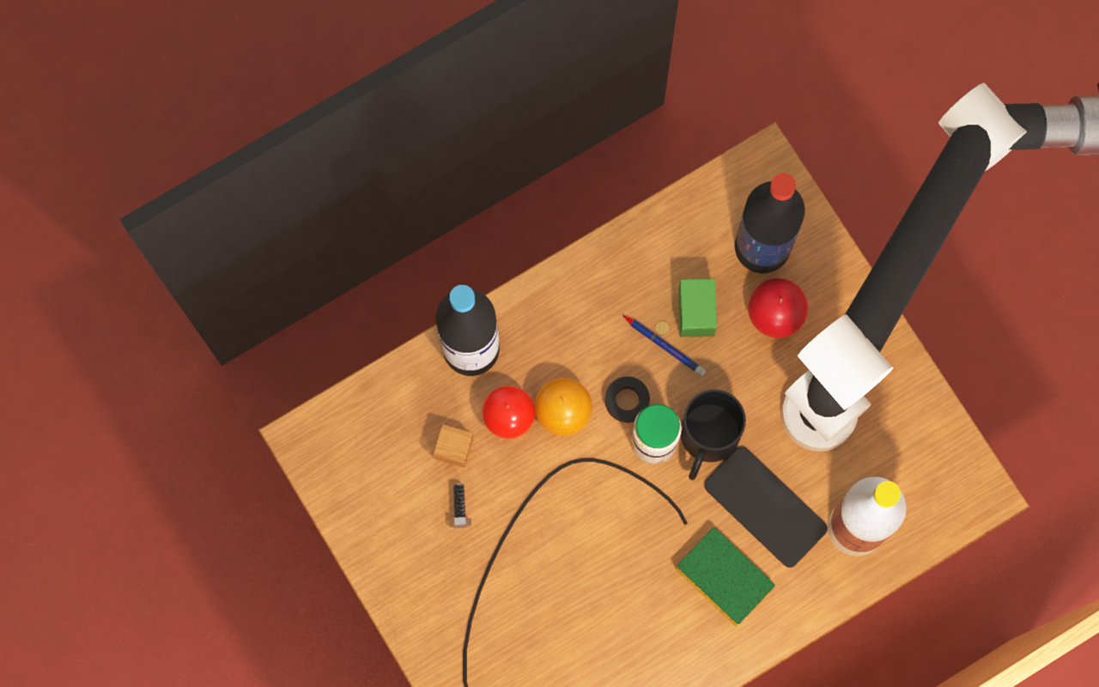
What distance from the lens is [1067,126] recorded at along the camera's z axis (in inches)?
114.91

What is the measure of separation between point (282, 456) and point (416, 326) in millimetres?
699

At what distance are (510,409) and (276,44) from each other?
107.5 cm

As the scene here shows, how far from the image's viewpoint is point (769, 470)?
3.10 m

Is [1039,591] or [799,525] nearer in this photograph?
[799,525]

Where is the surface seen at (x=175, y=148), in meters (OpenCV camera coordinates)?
(-0.609, -0.317, 3.836)

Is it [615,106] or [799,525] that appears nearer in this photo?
[799,525]

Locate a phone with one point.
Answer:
(766, 507)

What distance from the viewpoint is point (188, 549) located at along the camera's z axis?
370.0 centimetres

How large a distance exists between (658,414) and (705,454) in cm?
10.4

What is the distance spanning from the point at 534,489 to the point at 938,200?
0.66 metres

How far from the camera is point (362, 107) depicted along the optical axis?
301.8cm

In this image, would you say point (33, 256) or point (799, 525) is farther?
point (33, 256)

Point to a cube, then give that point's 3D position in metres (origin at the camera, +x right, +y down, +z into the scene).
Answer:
[453, 446], at (-0.125, 0.134, 3.071)

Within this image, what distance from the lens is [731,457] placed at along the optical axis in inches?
122.07

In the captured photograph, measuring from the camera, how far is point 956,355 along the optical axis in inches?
148.00

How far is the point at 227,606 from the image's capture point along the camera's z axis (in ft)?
12.08

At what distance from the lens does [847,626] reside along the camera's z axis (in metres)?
3.67

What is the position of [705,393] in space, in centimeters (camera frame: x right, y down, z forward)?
(20.1, 6.5, 303.5)
